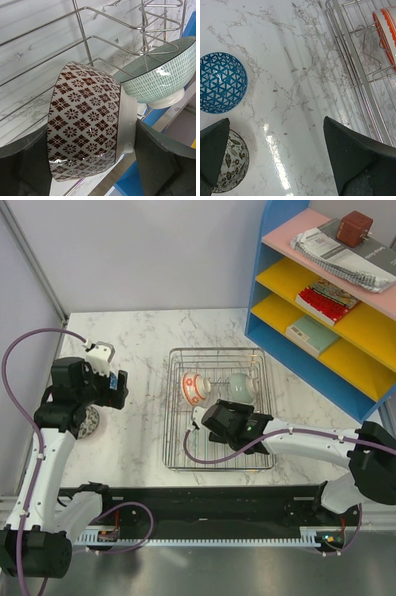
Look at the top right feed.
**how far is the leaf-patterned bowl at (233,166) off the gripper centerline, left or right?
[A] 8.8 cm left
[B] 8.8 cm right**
A

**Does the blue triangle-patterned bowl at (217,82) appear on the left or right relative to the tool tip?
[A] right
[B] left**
B

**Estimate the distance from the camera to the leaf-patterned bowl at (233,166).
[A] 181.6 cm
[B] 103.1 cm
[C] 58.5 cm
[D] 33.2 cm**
D

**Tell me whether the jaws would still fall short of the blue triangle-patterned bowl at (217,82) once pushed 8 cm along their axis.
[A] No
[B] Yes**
B

